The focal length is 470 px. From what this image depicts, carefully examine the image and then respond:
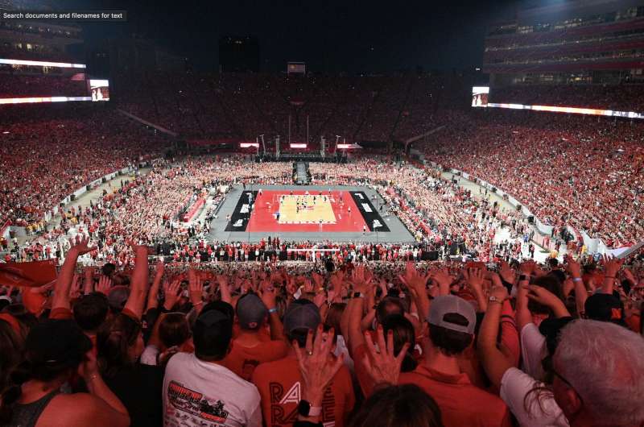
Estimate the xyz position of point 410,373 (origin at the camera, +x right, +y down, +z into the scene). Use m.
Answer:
(0.55, 0.99, 2.94)

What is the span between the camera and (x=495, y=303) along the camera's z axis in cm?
349

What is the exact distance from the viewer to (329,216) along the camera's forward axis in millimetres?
36875

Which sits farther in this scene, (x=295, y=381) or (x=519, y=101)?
(x=519, y=101)

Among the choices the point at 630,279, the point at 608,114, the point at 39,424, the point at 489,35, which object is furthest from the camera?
the point at 489,35

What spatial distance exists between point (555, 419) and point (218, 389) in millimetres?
1944

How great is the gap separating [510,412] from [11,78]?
63.2 m

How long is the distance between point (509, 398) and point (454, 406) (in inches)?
14.3

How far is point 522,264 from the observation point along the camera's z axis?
752 centimetres

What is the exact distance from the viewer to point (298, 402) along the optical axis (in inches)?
123

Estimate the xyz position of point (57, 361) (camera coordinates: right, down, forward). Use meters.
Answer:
(-1.47, 0.82, 2.64)

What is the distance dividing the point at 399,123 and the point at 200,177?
38.0m

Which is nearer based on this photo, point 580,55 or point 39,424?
point 39,424

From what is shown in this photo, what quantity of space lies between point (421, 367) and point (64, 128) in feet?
200

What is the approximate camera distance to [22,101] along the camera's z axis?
170 ft

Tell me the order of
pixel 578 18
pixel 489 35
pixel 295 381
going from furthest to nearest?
pixel 489 35 > pixel 578 18 > pixel 295 381

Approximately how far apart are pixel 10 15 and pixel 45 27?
24.8 meters

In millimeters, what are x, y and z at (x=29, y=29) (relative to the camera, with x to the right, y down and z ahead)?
(-36042, -22657, 58438)

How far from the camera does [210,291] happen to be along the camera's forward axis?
9.04 metres

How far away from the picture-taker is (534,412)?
2.59 metres

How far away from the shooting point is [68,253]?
4.45 m

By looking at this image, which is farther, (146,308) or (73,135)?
(73,135)

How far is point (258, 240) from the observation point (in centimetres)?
3036
